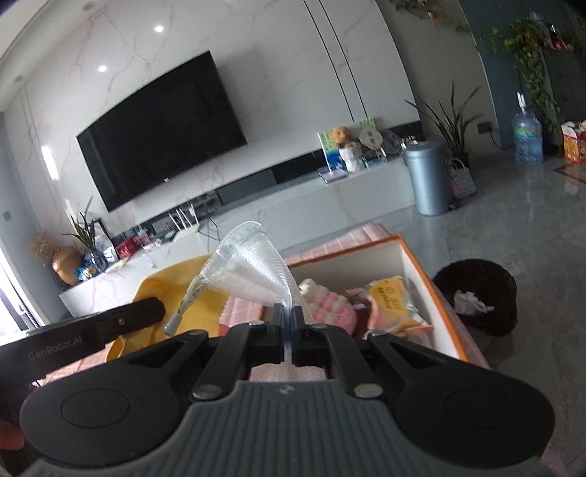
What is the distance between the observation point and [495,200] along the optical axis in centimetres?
131.0

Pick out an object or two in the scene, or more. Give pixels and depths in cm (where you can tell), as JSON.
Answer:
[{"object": "router", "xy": [185, 226], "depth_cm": 188.3}, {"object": "water jug", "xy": [526, 137]}, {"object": "clear ribbed plastic pouch", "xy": [252, 271]}, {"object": "long low media console", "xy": [278, 216], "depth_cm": 168.0}, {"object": "orange-walled white box", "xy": [428, 293], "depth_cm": 30.0}, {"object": "metal bin", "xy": [430, 177], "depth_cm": 135.7}]

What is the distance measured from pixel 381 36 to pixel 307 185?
121.5 centimetres

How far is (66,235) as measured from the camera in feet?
6.426

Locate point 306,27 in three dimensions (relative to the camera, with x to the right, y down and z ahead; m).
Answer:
(0.112, -1.453, 1.377)

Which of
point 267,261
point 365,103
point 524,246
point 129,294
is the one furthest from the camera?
point 129,294

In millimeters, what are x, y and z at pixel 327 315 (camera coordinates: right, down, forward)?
(50, 89, 355)

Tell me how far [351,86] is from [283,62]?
0.477 m

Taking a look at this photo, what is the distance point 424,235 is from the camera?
4.373ft

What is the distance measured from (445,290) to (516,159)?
1874mm

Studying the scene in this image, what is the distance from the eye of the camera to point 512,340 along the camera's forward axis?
61.9 centimetres

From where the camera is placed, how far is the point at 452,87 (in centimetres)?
151.3

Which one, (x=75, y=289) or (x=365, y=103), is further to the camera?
(x=75, y=289)

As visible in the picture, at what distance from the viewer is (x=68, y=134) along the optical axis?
1.590 meters

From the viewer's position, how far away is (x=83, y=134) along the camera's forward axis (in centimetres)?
151.1

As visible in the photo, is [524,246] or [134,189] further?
[134,189]

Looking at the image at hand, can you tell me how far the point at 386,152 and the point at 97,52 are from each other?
7.687ft

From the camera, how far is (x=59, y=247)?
2021mm
